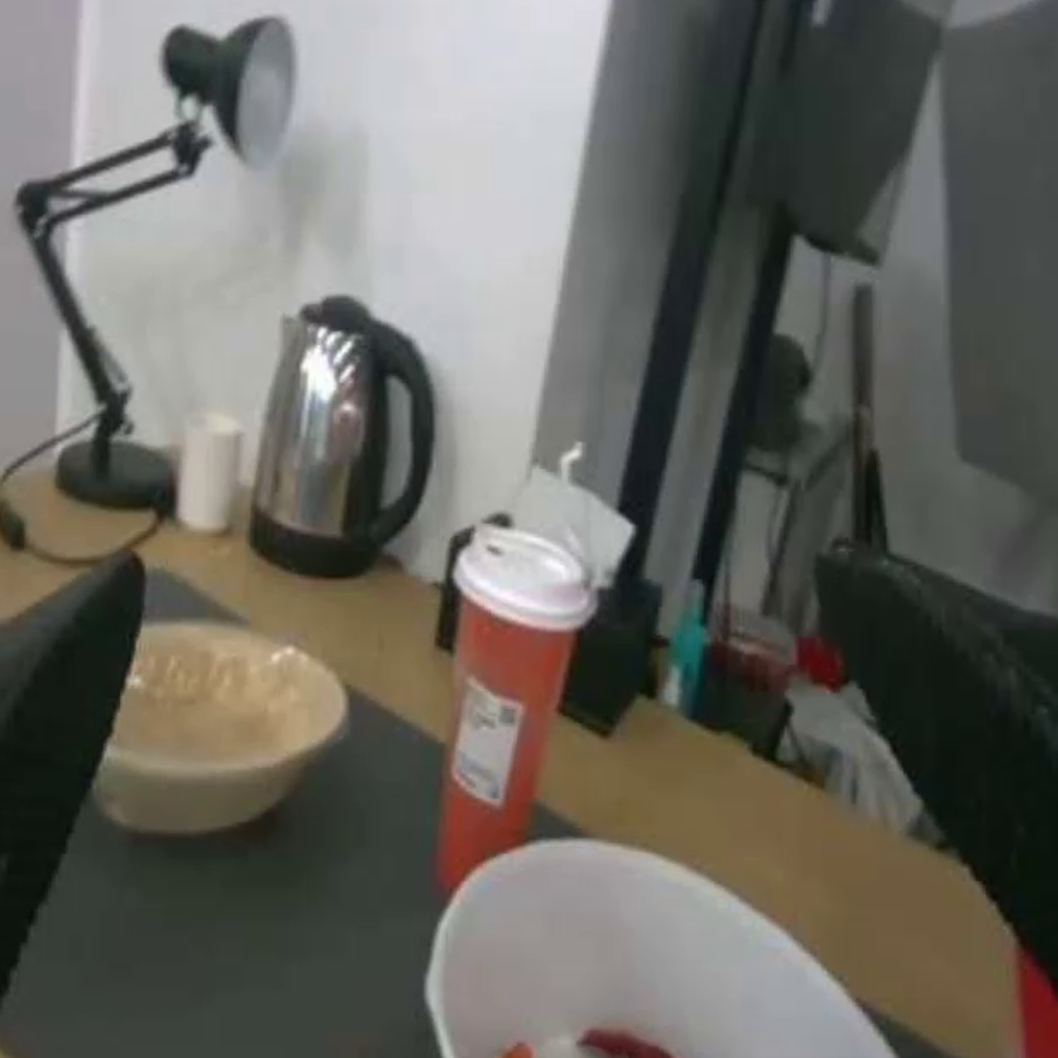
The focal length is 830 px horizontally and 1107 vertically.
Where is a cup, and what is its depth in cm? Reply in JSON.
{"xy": [212, 445], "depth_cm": 97.5}
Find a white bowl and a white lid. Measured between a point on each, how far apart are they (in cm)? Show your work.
White bowl: pixel (572, 935), depth ~ 48.9 cm
White lid: pixel (526, 579), depth ~ 52.2 cm
Gap across the image ~ 15.7 cm
Depth gap = 52.2 - 48.9 = 3.3 cm
Distance = sqrt(gap across the image**2 + depth gap**2) = sqrt(15.7**2 + 3.3**2) = 16.0 cm
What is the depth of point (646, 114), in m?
0.98
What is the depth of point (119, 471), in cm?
104.4
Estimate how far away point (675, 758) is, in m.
0.82
